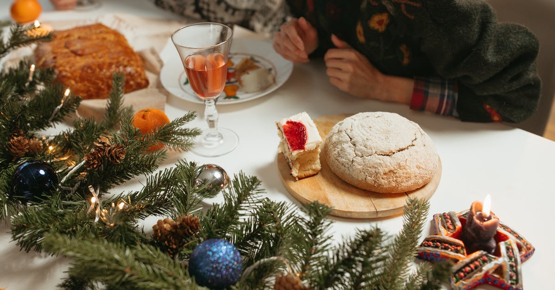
Q1. How long is the white plate?
A1. About 0.243 m, I think.

Q2. depth from camera for the baked bread with glaze at (x=92, y=60)
A2. 0.948 m, roughly.

Q3. Estimate depth: the slice of cake at (x=300, y=144).
A3. Somewhere near 0.737 m.

